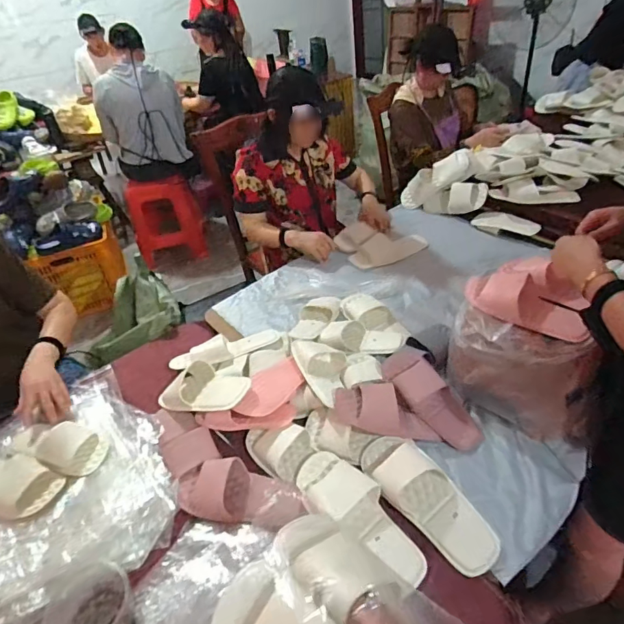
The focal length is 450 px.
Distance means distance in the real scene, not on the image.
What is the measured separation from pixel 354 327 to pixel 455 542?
19.18 inches

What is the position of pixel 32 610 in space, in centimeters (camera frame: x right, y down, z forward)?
(-42.2, 45.2, 72.8)

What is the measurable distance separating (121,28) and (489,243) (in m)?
1.867

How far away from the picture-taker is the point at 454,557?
726mm

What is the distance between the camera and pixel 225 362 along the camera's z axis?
41.67 inches

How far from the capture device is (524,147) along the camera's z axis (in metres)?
1.329

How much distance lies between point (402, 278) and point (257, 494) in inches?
25.76

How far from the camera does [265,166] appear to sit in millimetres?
1354

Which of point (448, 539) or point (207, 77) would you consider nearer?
point (448, 539)

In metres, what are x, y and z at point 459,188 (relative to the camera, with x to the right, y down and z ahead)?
(0.468, -0.392, 1.370)

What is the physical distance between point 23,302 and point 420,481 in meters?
1.015

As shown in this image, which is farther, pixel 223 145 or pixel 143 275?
pixel 223 145

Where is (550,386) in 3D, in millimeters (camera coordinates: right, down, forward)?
(425, 131, 785)

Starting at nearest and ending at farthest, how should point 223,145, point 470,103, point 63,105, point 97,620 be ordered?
point 97,620
point 223,145
point 470,103
point 63,105

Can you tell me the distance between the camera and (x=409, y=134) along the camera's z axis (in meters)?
1.653

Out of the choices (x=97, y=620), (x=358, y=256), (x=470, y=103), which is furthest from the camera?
(x=470, y=103)

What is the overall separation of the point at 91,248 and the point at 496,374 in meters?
1.874

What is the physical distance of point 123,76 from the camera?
75.73 inches

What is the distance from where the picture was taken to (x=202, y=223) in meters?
2.369

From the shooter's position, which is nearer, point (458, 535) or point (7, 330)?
point (458, 535)

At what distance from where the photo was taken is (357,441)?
87.6 cm

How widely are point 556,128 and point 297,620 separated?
1771mm

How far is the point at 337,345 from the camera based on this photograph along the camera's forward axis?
104.1 cm
